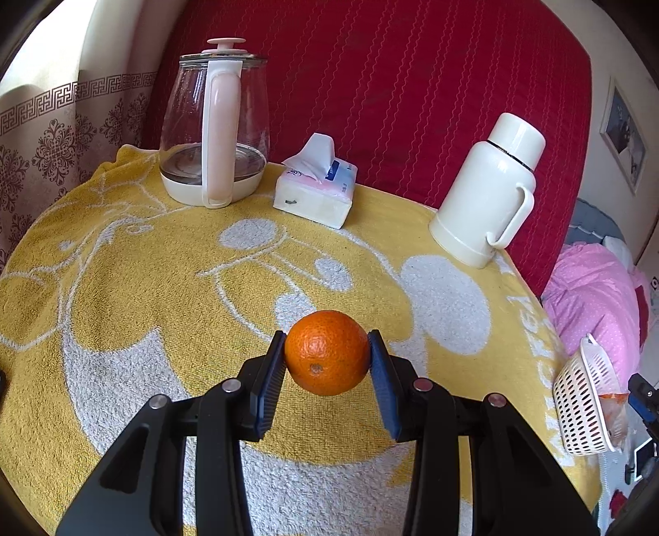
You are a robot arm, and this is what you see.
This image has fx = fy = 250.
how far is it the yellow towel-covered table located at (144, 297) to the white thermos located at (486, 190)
41.4 centimeters
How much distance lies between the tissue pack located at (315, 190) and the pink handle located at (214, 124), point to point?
14.2 centimeters
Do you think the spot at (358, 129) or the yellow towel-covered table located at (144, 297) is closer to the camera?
the yellow towel-covered table located at (144, 297)
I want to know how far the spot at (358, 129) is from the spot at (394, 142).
11.1 centimeters
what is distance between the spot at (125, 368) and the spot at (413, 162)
78.9 centimeters
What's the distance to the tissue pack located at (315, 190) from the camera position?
28.6 centimeters
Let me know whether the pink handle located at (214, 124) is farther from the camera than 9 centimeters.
yep
